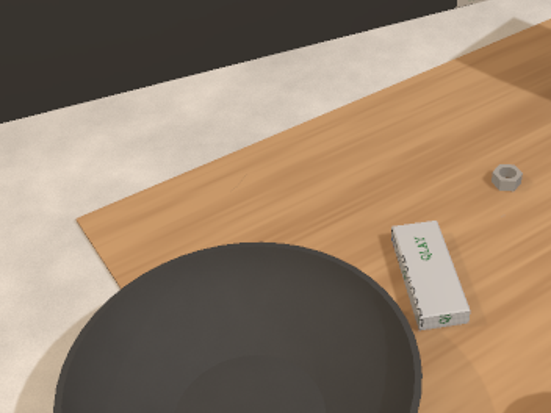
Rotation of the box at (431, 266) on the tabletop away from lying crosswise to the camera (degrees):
84 degrees
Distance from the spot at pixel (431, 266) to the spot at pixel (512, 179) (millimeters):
75 millimeters
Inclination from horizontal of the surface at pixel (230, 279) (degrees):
46 degrees
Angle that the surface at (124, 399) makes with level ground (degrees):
37 degrees
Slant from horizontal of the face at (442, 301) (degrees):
0 degrees
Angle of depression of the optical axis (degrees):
42 degrees
